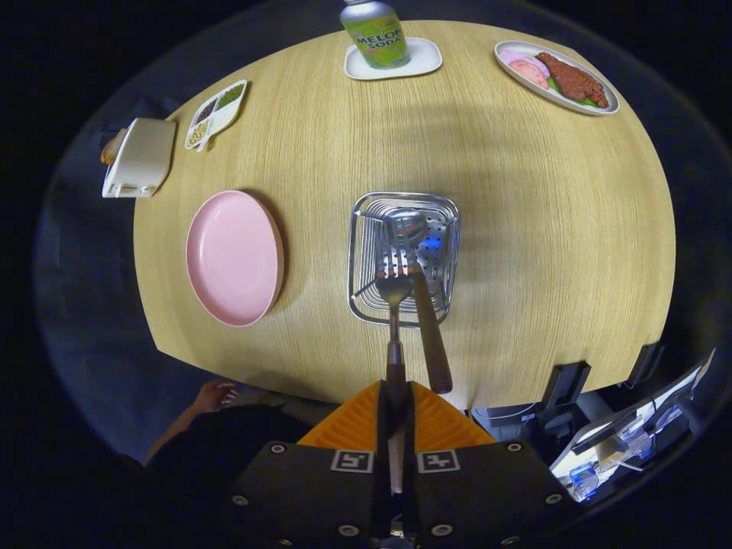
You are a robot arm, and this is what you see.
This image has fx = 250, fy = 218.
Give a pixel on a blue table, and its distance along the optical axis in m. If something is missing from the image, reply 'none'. none
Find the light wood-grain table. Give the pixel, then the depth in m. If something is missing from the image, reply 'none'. column 513, row 229, 0.222 meters
